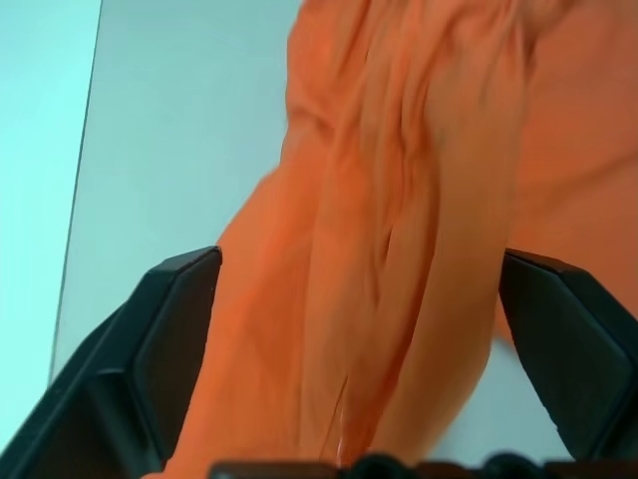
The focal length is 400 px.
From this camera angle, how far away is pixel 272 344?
20.1 centimetres

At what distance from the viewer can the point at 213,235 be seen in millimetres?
241

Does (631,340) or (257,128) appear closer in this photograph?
(631,340)

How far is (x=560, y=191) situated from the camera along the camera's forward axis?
19.2 cm

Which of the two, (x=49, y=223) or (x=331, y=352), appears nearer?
(x=331, y=352)

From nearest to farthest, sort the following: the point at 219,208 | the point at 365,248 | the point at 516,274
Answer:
the point at 516,274, the point at 365,248, the point at 219,208

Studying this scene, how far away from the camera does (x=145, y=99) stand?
0.299 metres

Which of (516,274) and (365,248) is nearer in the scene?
(516,274)

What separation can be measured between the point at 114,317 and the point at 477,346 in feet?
0.273

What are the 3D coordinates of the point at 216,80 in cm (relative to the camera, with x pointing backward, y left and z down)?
(-29.0, 7.4, -11.9)

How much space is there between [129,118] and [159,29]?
3.59 inches

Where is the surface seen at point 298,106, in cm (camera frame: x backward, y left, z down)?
(-22.3, 1.1, -7.6)

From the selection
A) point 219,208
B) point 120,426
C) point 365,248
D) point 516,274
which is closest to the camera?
point 120,426

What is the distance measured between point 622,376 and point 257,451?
0.170 m

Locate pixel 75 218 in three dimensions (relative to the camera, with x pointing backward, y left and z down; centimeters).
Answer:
(-27.2, 16.9, -1.6)

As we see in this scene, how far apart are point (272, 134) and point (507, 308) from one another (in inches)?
7.96

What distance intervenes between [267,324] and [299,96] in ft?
0.421

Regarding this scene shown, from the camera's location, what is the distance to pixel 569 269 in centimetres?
8.0

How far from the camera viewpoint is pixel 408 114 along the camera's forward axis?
0.124 m

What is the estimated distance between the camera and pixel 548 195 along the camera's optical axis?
0.193 metres

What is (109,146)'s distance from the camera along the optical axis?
0.950 ft

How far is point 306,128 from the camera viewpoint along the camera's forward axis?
219 mm
